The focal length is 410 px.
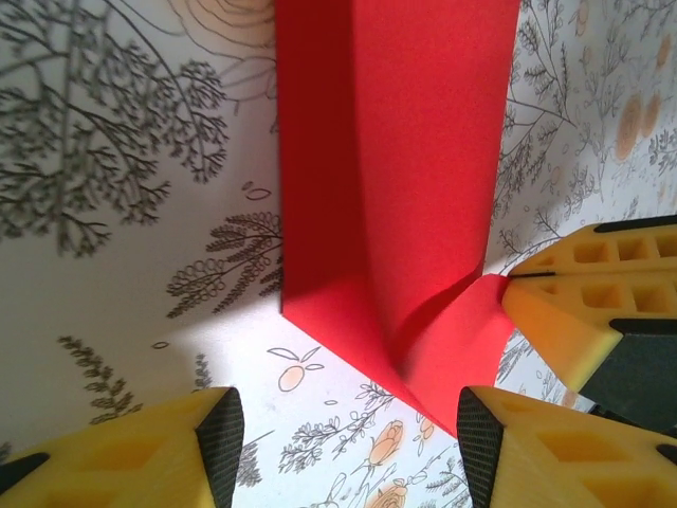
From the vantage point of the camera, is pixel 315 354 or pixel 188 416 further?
pixel 315 354

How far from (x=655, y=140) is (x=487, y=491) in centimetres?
31.9

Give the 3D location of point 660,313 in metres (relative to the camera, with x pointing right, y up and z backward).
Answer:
(0.092, -0.017, -0.118)

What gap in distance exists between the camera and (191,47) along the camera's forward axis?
7.8cm

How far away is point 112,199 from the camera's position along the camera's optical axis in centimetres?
7.5

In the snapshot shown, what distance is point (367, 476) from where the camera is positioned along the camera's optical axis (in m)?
0.157

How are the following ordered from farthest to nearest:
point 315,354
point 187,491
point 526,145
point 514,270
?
point 526,145 → point 514,270 → point 315,354 → point 187,491

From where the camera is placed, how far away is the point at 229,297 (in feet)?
0.319

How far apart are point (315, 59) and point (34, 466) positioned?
0.294 feet

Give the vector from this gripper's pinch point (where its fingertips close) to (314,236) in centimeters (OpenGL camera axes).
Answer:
(-0.9, 3.9, -0.9)

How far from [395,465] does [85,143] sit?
15.9 cm

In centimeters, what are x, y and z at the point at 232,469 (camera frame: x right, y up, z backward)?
(-2.4, -4.6, -8.8)

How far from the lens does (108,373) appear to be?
8.3 centimetres

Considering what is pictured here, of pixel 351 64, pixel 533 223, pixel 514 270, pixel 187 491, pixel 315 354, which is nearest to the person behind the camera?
pixel 187 491

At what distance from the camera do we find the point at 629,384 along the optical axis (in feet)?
0.421

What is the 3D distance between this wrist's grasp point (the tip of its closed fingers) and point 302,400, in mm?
33

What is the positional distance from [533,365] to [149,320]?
0.758 feet

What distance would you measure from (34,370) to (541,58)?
0.618ft

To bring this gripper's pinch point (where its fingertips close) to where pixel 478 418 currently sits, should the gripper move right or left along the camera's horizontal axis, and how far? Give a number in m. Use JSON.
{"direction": "right", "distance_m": 0.025}

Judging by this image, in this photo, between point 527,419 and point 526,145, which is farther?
point 526,145

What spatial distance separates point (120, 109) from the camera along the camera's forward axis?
0.238 feet

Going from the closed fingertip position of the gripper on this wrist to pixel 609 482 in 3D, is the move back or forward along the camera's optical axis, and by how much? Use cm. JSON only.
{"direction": "back", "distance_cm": 3.7}

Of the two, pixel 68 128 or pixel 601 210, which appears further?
pixel 601 210

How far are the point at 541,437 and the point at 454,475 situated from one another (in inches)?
6.62

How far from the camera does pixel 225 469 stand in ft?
0.275

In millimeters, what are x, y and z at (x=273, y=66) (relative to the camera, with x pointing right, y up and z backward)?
(-15, 41, -89)

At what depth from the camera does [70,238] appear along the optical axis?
0.073 metres
